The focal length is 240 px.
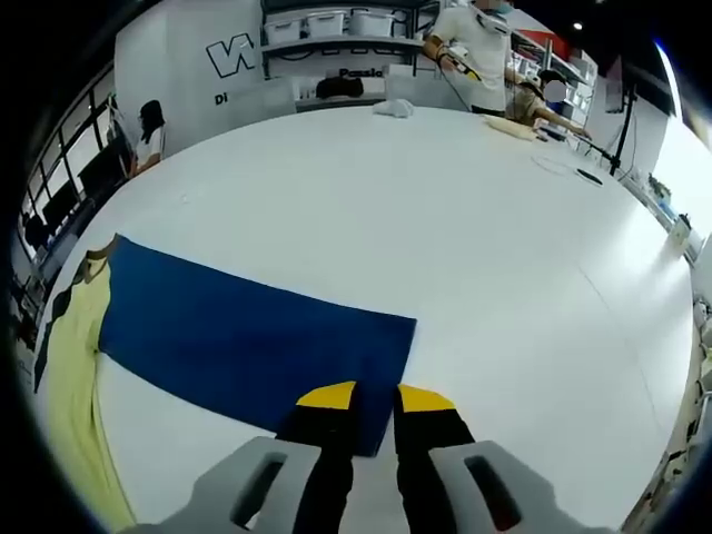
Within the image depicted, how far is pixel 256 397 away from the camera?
5.33 inches

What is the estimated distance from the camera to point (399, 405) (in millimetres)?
90

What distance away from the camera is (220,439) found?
0.364 feet

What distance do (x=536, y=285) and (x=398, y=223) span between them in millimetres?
186

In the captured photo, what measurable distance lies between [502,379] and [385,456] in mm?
103

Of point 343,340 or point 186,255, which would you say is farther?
point 186,255

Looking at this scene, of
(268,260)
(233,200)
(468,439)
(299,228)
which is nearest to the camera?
(468,439)

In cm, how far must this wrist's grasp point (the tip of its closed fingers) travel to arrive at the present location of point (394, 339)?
4.6

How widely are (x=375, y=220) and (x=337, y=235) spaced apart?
56mm

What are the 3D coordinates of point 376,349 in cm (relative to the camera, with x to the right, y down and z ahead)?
(0.4, 5.2, 16.6)

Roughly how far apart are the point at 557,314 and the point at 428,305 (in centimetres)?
14.6

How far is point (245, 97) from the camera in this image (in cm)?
125.7

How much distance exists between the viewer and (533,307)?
0.195m

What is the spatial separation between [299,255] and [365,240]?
0.249 feet

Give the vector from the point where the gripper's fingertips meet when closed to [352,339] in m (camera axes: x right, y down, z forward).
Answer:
(-0.026, -0.010, 0.044)

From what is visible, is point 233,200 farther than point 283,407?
Yes

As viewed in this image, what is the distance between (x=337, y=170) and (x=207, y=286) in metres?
0.339

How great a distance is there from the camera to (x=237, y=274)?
22.8cm

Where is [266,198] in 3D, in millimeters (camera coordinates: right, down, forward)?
(-180, -138, 356)

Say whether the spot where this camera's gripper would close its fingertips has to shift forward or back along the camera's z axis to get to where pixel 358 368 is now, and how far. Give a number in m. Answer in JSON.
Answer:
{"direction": "forward", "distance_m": 0.029}

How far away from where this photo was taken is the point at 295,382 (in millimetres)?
146

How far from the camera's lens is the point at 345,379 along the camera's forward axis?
150mm

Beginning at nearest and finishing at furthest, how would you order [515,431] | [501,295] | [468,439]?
[468,439] < [515,431] < [501,295]

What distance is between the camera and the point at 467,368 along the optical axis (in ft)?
0.515

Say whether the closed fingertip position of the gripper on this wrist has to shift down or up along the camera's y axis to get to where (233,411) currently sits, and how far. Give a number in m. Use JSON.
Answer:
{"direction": "down", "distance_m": 0.040}

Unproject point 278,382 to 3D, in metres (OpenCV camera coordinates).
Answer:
(-0.065, 0.073, 0.145)

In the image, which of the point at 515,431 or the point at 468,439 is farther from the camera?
the point at 515,431
